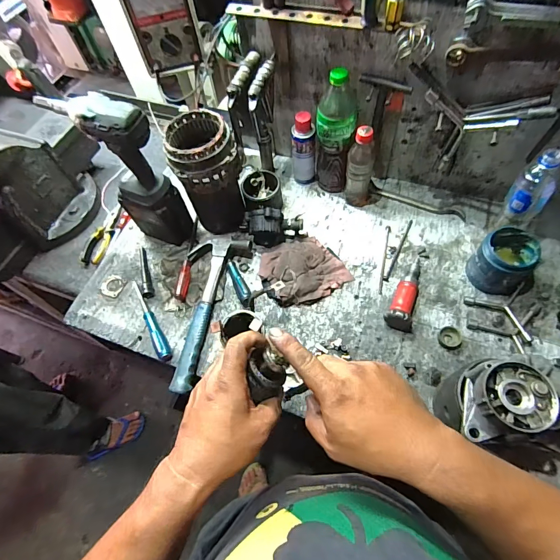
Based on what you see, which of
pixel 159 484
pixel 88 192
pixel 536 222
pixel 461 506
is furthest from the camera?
pixel 88 192

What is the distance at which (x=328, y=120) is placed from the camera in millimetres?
661

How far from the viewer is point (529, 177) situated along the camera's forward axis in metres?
0.600

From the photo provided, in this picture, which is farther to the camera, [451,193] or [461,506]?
[451,193]

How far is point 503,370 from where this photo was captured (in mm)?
436

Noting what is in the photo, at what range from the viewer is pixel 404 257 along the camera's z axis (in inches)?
29.49

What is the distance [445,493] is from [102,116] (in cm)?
63.5

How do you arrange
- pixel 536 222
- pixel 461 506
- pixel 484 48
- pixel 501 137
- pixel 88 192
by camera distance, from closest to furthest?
pixel 461 506
pixel 484 48
pixel 501 137
pixel 536 222
pixel 88 192

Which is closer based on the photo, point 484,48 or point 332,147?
point 484,48

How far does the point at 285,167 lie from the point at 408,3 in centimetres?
43.0

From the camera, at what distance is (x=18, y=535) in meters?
1.356

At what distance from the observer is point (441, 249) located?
74.8cm

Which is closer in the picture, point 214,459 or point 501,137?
point 214,459

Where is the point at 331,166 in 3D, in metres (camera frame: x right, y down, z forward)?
(0.116, -0.253, 0.784)

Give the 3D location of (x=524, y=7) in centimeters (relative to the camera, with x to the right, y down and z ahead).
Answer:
(32.9, -36.6, 47.3)

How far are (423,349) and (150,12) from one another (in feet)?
2.600

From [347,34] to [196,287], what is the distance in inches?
21.32

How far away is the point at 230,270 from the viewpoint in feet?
2.452

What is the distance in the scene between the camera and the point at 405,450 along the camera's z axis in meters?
0.301

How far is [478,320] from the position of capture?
2.172 ft

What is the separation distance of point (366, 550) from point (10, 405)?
1.074 m

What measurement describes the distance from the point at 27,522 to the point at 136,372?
671mm

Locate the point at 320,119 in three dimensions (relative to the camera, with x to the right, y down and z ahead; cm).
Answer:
(7.7, -30.5, 66.9)
